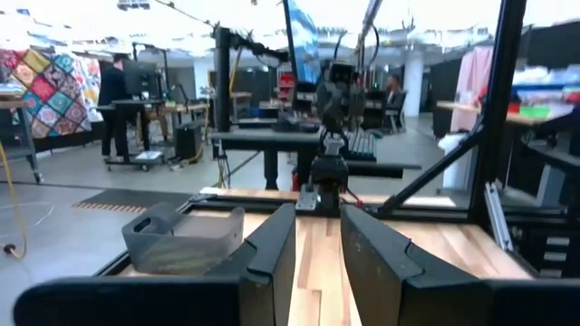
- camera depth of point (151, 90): 416.5 cm.
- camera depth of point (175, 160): 438.3 cm.
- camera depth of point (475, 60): 422.5 cm.
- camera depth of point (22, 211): 279.5 cm.
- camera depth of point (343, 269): 53.6 cm.
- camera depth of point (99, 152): 504.4 cm.
